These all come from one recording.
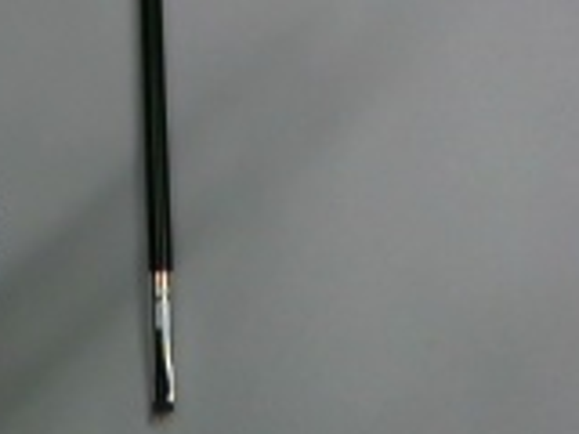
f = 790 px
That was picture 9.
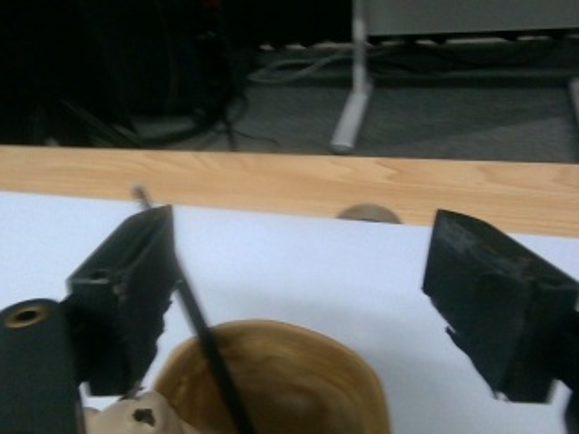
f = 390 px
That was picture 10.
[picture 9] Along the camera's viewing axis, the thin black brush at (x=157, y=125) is 197 mm out.
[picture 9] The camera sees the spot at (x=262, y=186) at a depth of 202 mm.
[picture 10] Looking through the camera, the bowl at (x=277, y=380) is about 149 mm away.
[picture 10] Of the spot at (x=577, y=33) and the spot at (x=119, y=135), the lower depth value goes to the spot at (x=119, y=135).
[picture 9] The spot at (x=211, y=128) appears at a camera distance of 201 mm.
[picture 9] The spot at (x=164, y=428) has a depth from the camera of 192 mm.
